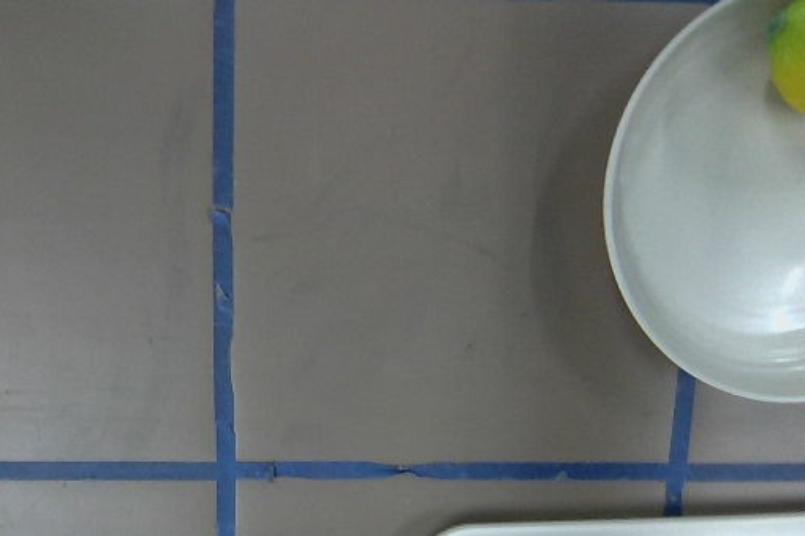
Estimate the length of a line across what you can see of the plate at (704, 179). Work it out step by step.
Real size ≈ 16.8 cm
Edges: (704, 13), (704, 380)
Size in the image = 380 − 13 = 367 px
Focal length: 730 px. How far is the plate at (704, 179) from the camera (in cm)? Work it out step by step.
Depth = focal length × real size ÷ size in the image = 730 × 16.8 ÷ 367 = 33.4 cm
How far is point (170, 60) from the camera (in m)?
0.34
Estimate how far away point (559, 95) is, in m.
0.35
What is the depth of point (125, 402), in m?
0.37
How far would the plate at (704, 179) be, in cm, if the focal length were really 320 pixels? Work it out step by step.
Depth = focal length × real size ÷ size in the image = 320 × 16.8 ÷ 367 = 14.6 cm
